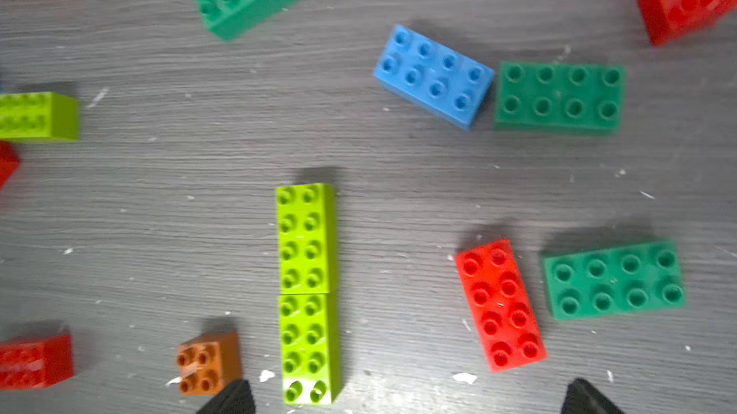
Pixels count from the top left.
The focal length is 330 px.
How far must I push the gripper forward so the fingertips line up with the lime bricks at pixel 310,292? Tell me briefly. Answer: Close to 97mm.
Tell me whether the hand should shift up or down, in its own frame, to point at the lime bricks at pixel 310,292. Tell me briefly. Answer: It's down in the gripper's frame.
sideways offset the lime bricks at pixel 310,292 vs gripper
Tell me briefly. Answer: 64mm to the left or so.
